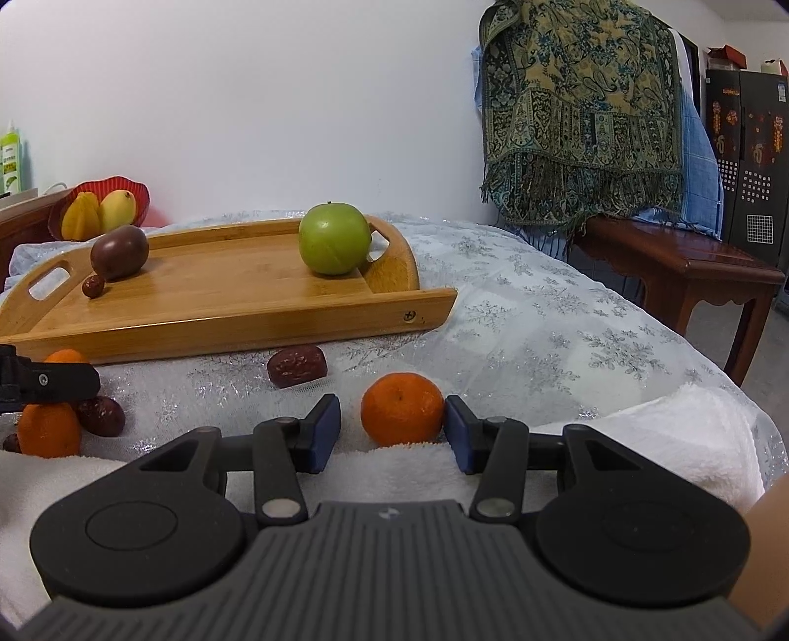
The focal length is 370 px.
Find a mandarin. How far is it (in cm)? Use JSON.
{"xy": [401, 406], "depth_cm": 13.2}
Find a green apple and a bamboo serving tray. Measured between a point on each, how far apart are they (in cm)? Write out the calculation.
Green apple: pixel (335, 236), depth ≈ 26.8 cm
Bamboo serving tray: pixel (231, 288), depth ≈ 27.4 cm
Difference in the image plane ≈ 9.4 cm
Depth difference = 27.4 - 26.8 = 0.6 cm
Total distance = √(difference in the image plane² + depth difference²) = √(9.4² + 0.6²) = 9.4 cm
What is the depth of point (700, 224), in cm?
70.7
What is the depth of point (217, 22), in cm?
51.5
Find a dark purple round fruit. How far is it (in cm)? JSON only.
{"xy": [119, 254], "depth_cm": 27.6}
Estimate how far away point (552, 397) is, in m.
0.188
